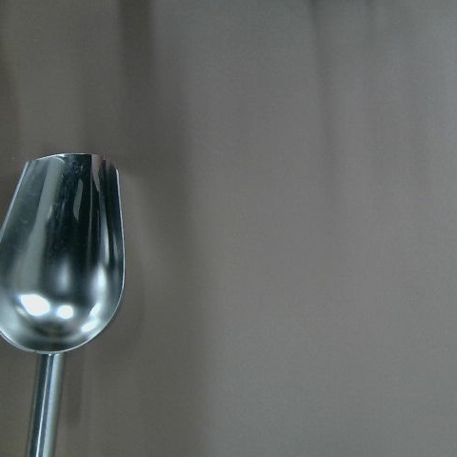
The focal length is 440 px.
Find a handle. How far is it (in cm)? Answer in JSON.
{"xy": [49, 366], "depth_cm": 30.5}
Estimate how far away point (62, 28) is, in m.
0.343
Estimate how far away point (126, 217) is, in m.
0.348
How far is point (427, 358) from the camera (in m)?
0.351
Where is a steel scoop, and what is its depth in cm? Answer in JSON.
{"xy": [55, 275], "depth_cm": 30.7}
